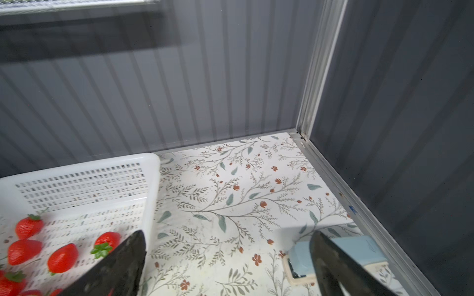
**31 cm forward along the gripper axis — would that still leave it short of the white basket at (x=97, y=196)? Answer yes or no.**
no

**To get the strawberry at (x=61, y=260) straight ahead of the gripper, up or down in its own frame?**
down

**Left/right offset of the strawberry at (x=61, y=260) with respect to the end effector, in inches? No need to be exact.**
left 12 in

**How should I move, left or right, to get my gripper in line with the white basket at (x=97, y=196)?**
left

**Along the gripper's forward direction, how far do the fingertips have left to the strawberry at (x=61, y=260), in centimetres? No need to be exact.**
11 cm

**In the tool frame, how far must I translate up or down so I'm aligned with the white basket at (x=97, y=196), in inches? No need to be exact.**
down 7 in

